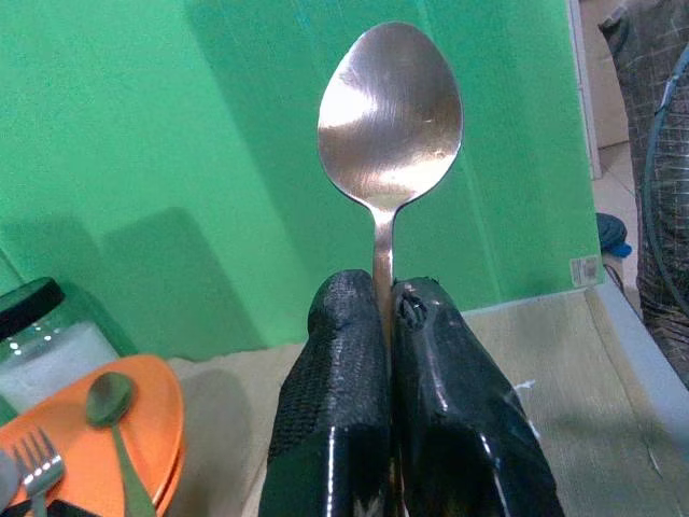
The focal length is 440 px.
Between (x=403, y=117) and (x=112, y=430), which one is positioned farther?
(x=112, y=430)

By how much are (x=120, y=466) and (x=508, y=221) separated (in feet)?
1.079

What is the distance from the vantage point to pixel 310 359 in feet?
0.226

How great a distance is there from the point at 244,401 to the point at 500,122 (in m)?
0.318

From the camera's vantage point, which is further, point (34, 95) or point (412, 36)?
point (34, 95)

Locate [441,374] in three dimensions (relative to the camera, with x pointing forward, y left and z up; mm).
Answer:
(63, -13, -16)

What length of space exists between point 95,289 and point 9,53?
0.736 ft

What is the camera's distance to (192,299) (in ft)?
1.435

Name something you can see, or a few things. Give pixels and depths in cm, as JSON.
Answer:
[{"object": "fork", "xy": [38, 472], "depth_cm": 31.2}]

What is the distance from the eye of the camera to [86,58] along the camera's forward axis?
0.341 metres

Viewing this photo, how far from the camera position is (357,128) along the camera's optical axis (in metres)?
0.117

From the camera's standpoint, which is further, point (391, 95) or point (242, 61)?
point (242, 61)

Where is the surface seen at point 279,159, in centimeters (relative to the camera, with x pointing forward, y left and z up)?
(35.0, 5.6, 8.1)

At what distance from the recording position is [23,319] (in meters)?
0.406

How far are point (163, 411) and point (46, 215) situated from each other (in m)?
0.243

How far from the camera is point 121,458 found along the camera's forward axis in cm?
30.2

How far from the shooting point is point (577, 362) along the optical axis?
12.11 inches

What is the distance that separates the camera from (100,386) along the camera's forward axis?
362 millimetres
